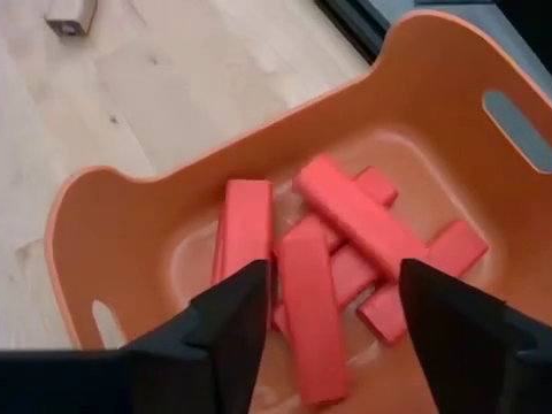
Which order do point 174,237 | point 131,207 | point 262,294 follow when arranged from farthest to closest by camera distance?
1. point 174,237
2. point 131,207
3. point 262,294

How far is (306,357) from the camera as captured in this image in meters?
0.168

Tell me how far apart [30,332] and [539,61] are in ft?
4.816

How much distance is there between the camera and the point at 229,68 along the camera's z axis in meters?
0.264

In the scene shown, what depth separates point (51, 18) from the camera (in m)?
0.273

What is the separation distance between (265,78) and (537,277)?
0.660 feet

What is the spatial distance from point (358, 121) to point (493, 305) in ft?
0.509

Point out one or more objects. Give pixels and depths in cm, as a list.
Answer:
- red blocks [324, 248]: 18.2 cm

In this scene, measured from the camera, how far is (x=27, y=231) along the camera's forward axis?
0.234 m

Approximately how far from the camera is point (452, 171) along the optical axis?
0.687ft

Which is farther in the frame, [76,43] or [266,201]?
[76,43]

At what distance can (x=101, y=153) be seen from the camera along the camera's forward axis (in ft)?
0.816

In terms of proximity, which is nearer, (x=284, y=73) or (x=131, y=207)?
(x=131, y=207)

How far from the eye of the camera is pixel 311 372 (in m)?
0.166

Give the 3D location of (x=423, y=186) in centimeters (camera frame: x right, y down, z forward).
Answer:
(8.8, -1.2, 21.5)

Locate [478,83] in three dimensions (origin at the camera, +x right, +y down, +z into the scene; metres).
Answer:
(0.097, -0.059, 0.170)

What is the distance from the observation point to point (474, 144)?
188 mm

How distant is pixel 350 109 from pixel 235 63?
4.19 inches
